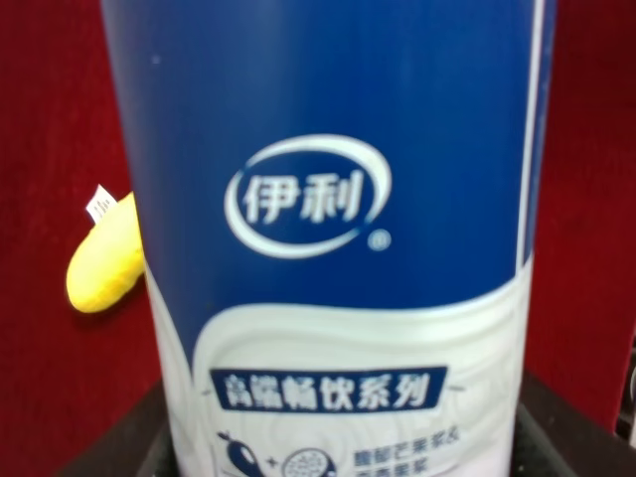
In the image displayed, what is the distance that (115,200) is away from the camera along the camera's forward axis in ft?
1.344

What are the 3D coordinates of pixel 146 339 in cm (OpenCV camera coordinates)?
(-11.3, 6.5, 39.5)

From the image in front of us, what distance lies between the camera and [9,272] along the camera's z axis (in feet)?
1.370

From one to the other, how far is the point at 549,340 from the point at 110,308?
28.2 cm

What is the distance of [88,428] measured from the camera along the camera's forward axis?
0.389 metres

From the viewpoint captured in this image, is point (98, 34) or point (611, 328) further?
point (98, 34)

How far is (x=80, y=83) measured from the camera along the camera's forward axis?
431mm

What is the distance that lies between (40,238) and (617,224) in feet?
1.247

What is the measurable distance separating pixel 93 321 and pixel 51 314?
31 millimetres

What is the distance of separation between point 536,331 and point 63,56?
14.69 inches

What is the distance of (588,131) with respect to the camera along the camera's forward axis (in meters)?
0.394

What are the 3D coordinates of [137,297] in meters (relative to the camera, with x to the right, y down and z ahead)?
(-0.121, 0.038, 0.402)

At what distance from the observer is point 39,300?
41.1cm

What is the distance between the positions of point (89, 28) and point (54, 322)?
209 mm

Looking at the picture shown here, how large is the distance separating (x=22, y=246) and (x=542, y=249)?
13.66 inches

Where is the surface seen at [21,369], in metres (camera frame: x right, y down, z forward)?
(-0.197, 0.085, 0.403)

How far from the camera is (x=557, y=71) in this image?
402 mm

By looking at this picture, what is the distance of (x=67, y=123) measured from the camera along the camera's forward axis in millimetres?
426

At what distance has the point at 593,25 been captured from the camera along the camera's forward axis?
1.326 ft
